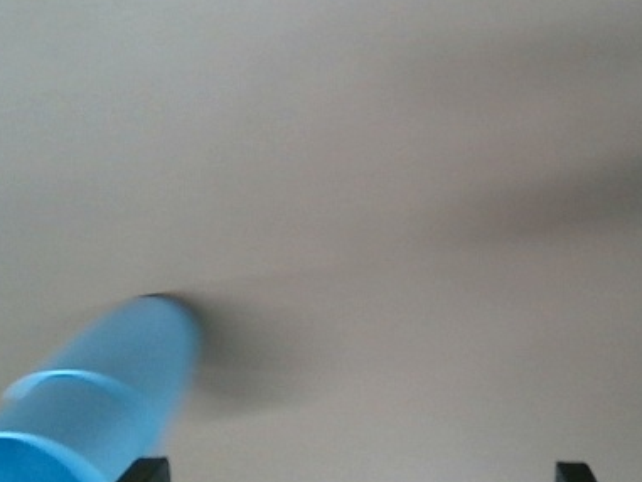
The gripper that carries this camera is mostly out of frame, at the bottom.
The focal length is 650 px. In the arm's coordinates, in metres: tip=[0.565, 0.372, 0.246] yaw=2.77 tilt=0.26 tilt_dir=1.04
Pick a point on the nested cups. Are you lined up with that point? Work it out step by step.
Nested cups: pixel (73, 423)
Going straight down, the gripper lands at: (406, 192)
Error right in the picture ≈ -0.143 m
Error up in the picture ≈ -0.064 m
Picture right, in the arm's axes = (cos(yaw), sin(yaw)) = (cos(2.77), sin(2.77)) = (-0.932, 0.363)
Picture up, in the arm's axes = (-sin(yaw), cos(yaw)) = (-0.363, -0.932)
Move = error right × picture right + error up × picture up = -0.143 × (-0.932, 0.363) + (-0.064) × (-0.363, -0.932) = (0.157, 0.008) m
Goal = tip + move = (0.565, 0.372) + (0.157, 0.008) = (0.722, 0.380) m
Length of the move = √(0.157² + 0.008²) = 0.157 m
Lined up (within 0.02 m)? 0.157 ≥ 0.02, so no
